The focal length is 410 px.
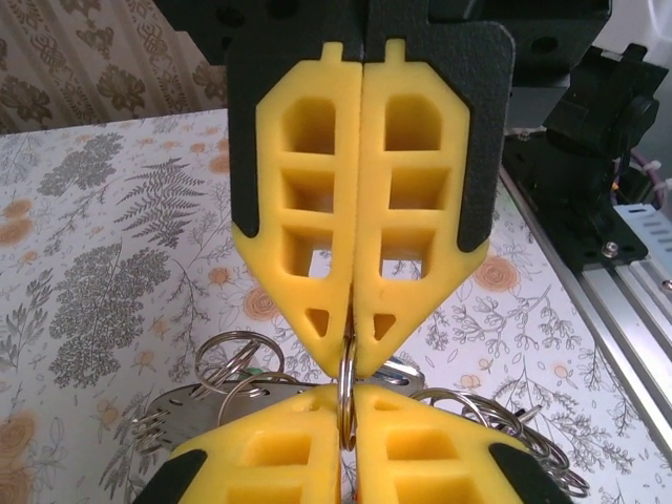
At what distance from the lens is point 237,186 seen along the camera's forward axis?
0.081 m

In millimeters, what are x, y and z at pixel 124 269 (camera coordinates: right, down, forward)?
(-207, 16, 392)

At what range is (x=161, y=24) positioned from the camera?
1.782 feet

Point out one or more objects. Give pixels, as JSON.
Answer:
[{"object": "keyring", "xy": [347, 370]}]

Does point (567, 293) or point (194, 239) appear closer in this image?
point (567, 293)

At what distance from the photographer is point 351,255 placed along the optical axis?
8.0cm

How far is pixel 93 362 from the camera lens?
12.86 inches

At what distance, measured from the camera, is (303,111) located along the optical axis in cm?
8.0

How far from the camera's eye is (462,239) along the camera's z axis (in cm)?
7.6

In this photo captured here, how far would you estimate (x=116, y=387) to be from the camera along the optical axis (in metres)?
0.311

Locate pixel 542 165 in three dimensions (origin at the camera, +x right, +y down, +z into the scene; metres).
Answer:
(0.196, -0.084, 0.393)

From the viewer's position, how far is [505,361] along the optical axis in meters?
0.305

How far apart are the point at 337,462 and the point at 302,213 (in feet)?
0.145

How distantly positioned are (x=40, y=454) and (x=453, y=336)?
12.17 inches

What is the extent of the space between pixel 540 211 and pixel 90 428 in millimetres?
425

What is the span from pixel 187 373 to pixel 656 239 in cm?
42.9

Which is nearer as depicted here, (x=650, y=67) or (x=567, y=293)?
(x=650, y=67)

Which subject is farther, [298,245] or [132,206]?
[132,206]
